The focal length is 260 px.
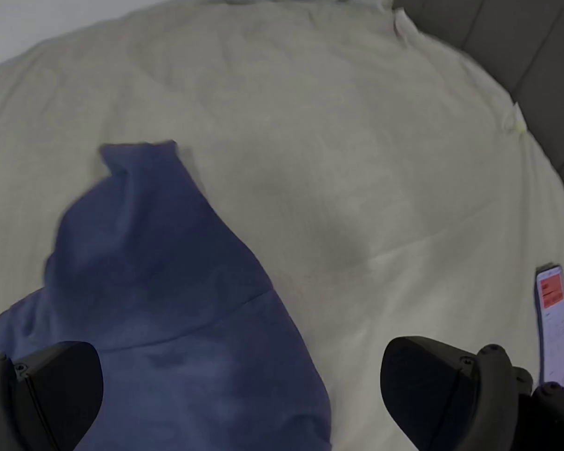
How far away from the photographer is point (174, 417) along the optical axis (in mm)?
133

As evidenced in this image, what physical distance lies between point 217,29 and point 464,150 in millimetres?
427

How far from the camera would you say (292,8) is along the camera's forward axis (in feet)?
1.496

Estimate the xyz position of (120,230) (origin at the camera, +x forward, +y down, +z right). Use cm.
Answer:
(16.5, 0.4, -11.5)

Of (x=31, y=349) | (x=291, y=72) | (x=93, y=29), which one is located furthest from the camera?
(x=93, y=29)

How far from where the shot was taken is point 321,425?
0.138m

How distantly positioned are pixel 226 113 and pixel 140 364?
9.59 inches

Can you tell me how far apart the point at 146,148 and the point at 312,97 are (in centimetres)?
19.6

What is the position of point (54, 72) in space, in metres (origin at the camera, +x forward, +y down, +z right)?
(0.300, -0.279, -0.403)

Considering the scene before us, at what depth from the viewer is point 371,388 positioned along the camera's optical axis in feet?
0.525

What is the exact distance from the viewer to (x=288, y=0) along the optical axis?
50.1 cm

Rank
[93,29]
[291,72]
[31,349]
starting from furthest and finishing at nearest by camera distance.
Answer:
[93,29]
[291,72]
[31,349]

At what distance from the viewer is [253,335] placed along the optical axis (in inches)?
5.72

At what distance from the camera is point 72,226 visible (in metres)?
0.156

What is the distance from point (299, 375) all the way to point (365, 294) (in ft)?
0.247

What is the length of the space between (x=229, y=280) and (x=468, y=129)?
0.351 meters

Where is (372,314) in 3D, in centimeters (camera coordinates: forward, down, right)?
(18.2, 6.5, 6.8)

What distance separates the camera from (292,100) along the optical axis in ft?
0.900

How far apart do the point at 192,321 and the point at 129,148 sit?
0.456ft

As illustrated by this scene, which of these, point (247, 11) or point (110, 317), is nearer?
point (110, 317)

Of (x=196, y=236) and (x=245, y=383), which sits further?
(x=196, y=236)

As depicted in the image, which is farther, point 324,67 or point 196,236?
point 324,67

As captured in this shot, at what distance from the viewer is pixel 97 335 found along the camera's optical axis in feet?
0.480
